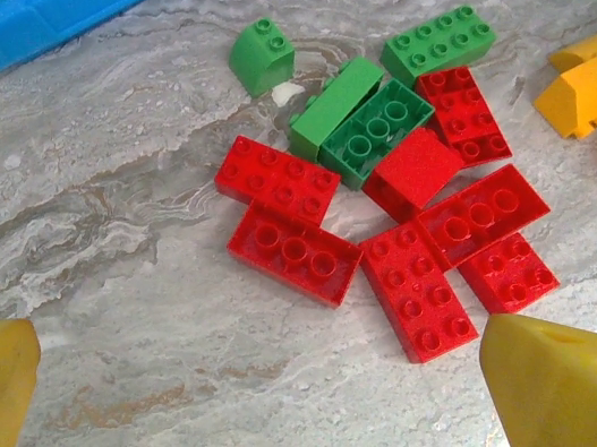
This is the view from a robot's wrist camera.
Scanning the picture right to left like Arabic text, which would you reach first, the green plastic brick located at (397, 110) or the small green brick located at (263, 56)?
=> The green plastic brick.
If the camera were level and pointing due south, would the green plastic brick located at (397, 110) be toward the west or east?
=> West.
